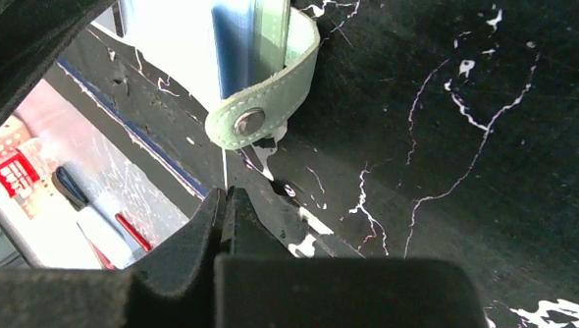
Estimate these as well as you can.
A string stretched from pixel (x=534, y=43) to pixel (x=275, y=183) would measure 12.8 centimetres.
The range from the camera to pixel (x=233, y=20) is 14.0 centimetres.
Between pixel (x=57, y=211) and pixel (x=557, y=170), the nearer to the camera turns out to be pixel (x=557, y=170).
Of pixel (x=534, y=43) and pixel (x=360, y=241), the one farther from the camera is pixel (x=360, y=241).
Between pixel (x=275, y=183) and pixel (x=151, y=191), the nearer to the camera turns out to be pixel (x=275, y=183).
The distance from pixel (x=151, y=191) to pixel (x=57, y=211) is 56.5 centimetres.
